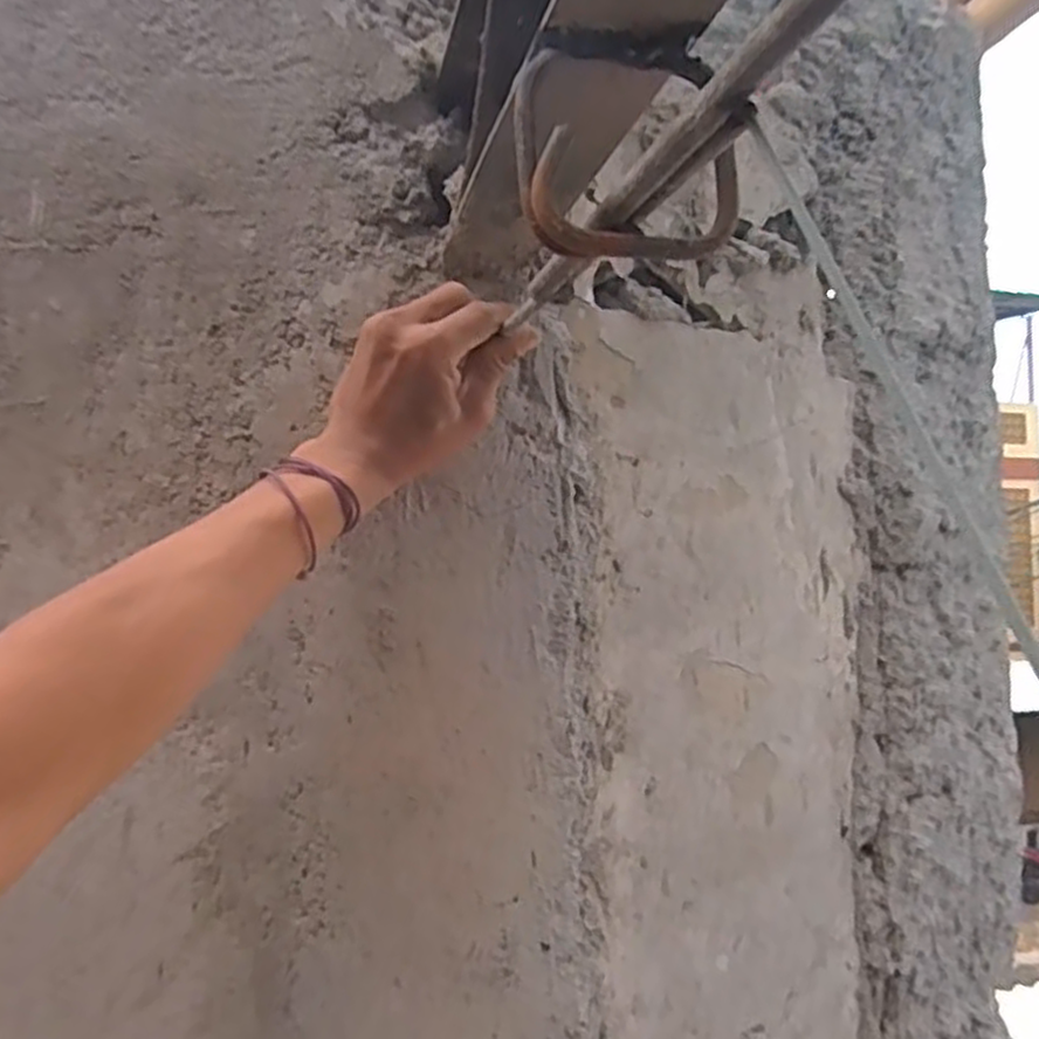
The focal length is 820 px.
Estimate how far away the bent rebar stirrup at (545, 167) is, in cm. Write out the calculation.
Opposite edges: (516, 156), (734, 158)
Real size ≈ 7.6 cm
Size in the image = √((734 − 516)² + (158 − 156)²) = 218 px
Depth = focal length × real size / size in the image = 820 × 7.6 / 218 = 28.6 cm
